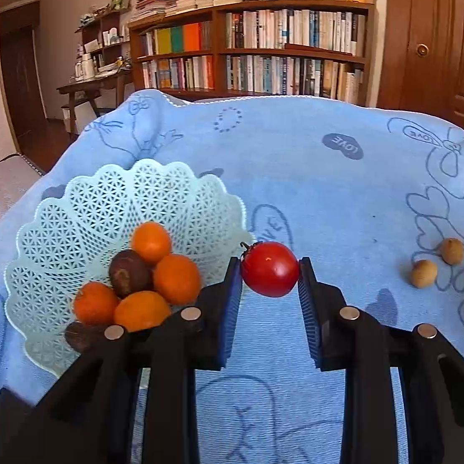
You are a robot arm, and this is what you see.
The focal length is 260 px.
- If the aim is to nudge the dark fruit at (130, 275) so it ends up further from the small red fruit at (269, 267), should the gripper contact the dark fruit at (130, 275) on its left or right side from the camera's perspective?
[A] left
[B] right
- B
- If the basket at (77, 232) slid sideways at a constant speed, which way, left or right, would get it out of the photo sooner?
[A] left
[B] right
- A
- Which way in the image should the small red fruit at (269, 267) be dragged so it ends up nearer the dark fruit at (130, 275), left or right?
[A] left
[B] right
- A
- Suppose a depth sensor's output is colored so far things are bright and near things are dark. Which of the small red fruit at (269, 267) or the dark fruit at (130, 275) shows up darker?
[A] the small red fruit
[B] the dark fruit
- A
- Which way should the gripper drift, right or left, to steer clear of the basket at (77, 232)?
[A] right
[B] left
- A
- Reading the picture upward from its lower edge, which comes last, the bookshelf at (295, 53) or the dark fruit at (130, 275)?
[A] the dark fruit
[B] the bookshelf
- B
